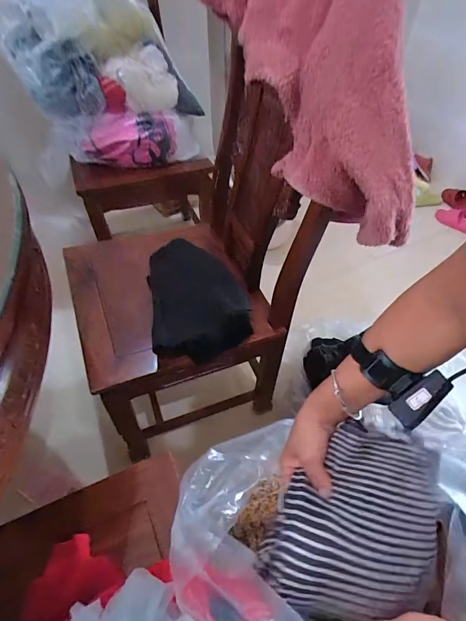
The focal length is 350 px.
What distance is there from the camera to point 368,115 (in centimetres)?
45.6

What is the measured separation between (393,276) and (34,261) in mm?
1683

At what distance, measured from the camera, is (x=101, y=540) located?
0.488 m

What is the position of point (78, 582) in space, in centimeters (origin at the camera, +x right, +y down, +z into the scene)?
(-20.3, 36.1, 45.0)

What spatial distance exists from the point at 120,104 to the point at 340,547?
1274mm

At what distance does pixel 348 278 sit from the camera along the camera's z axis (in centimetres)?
175.4

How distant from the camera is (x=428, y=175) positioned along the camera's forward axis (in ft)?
6.934

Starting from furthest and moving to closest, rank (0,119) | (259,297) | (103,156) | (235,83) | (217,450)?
(0,119) > (103,156) > (259,297) > (235,83) > (217,450)

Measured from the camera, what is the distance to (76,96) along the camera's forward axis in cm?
110.1

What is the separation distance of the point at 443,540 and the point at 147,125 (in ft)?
4.229

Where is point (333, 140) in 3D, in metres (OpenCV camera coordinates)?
(0.131, -0.216, 0.465)

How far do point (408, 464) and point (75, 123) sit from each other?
1.280 metres

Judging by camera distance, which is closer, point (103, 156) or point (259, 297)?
point (259, 297)

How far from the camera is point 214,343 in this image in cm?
73.8

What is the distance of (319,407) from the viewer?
434 mm

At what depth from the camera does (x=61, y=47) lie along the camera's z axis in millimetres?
1028

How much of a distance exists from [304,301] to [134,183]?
3.196 ft

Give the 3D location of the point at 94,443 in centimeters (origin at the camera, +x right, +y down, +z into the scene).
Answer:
(-45.6, 44.6, 115.9)

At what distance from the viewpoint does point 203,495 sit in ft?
1.543

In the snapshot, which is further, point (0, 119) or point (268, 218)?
point (0, 119)

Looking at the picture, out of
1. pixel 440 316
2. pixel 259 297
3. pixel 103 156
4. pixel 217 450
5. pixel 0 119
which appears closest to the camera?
pixel 440 316

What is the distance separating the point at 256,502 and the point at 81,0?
1311 mm

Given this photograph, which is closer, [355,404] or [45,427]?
[355,404]
